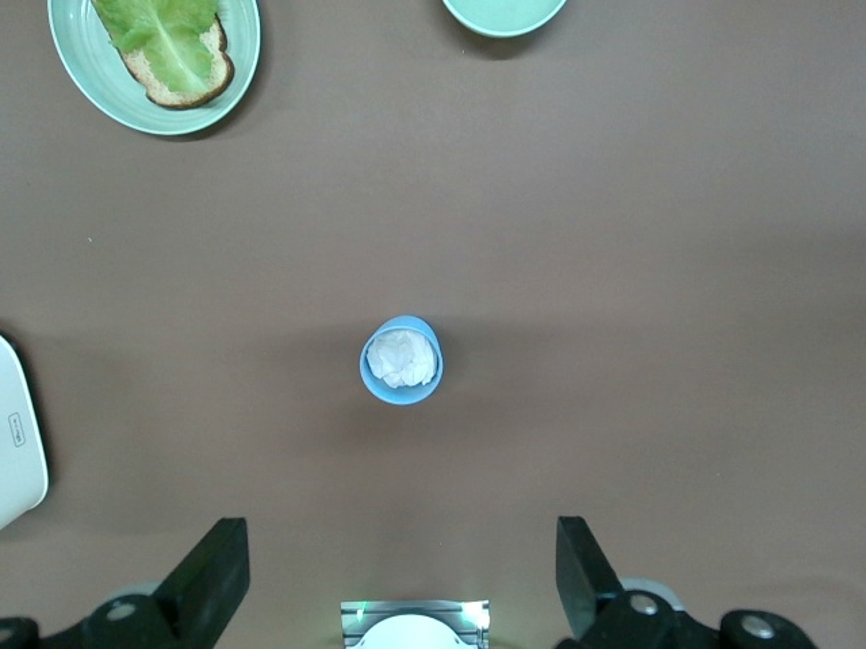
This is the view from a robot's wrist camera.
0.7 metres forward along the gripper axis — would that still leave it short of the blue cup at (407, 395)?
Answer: no
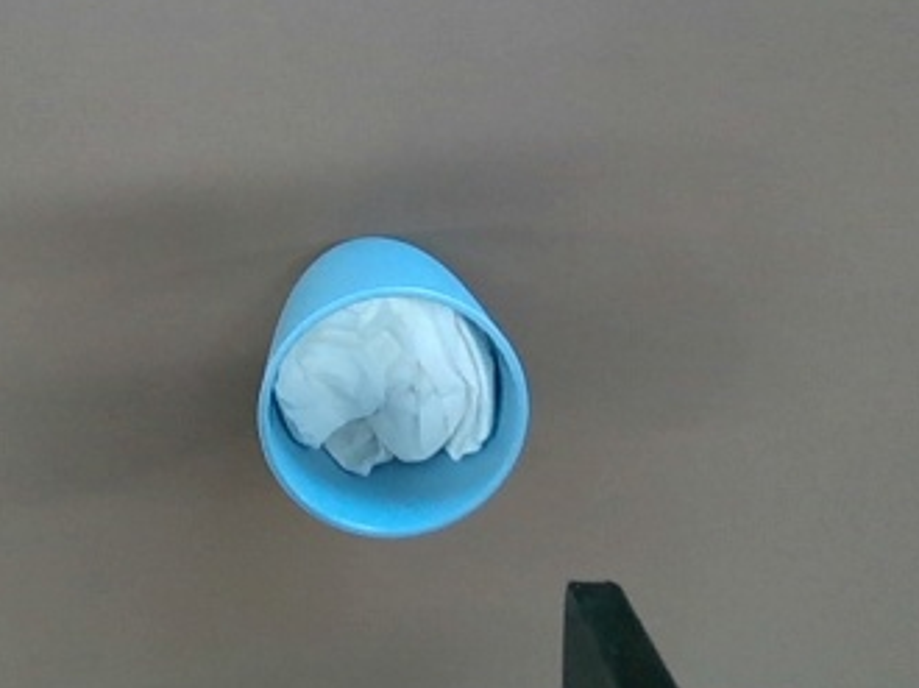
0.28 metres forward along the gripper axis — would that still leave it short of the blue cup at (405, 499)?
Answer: no
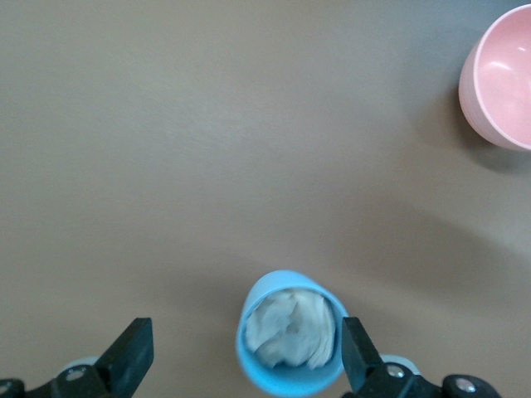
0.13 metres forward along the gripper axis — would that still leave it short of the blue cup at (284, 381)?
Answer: no
